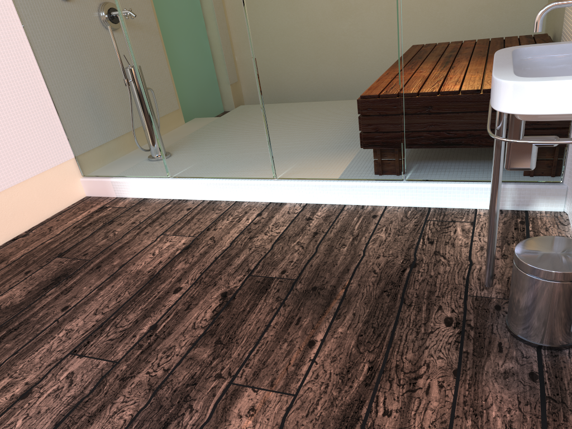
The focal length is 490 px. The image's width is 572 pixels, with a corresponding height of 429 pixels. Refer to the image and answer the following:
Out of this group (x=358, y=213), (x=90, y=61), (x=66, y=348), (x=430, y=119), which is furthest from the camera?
(x=90, y=61)

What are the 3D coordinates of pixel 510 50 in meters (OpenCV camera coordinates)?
(0.76, -0.62, 1.68)

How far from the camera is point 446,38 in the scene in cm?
205

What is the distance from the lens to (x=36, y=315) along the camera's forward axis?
6.55ft

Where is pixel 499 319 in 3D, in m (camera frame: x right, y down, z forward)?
(0.70, 0.28, 1.61)

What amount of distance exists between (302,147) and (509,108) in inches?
52.5

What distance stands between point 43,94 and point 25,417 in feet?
6.72

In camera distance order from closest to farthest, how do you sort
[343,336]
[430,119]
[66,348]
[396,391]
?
1. [396,391]
2. [343,336]
3. [66,348]
4. [430,119]

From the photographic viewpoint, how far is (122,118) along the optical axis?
2830 millimetres

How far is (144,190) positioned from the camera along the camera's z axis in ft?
9.93

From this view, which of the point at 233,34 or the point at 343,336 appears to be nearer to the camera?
the point at 343,336

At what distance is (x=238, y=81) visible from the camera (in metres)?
2.47

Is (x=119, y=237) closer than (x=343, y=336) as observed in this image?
No

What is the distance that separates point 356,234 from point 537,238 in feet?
2.95

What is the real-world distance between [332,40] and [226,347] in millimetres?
1422

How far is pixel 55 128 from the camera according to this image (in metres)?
2.98

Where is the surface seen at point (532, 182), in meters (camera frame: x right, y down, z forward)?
(1.11, -0.23, 2.23)

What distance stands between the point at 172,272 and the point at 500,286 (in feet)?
4.35

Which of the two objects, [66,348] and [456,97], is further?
[456,97]

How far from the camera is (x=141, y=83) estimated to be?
8.79ft

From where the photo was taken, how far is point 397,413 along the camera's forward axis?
1.34 meters

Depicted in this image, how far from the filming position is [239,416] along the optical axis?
1401 mm

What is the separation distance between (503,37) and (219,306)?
60.8 inches
